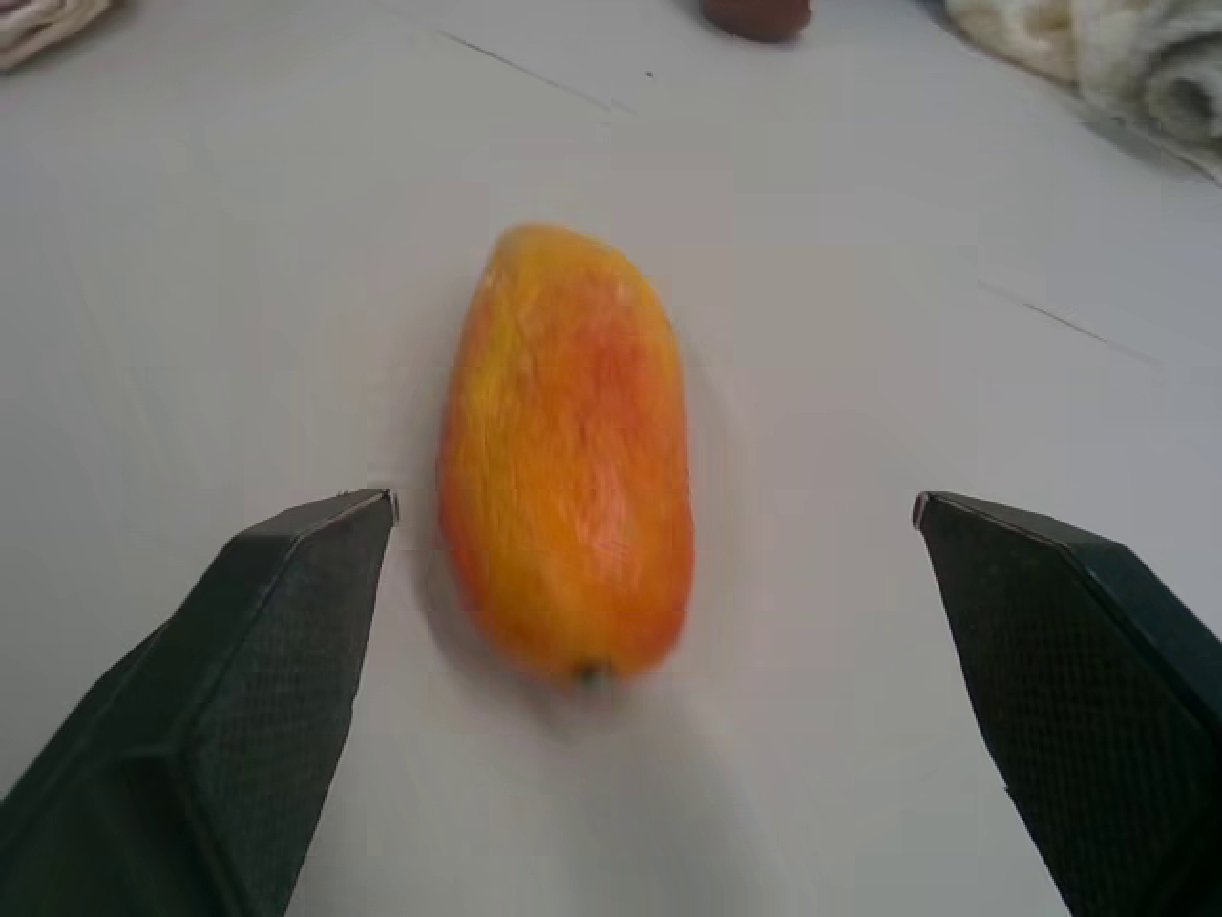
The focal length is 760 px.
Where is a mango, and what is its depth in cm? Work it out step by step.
Position in the image: (562, 463)
Edges: (439, 459), (687, 448)
Span in the image = sqrt((687 - 439)**2 + (459 - 448)**2) = 248 px
Physical span ~ 5.0 cm
Distance from the camera = focal length * physical span / span in the image = 760 * 5.0 / 248 = 15.3 cm
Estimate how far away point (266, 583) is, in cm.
6.6
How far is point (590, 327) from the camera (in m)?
0.160
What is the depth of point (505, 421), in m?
0.145
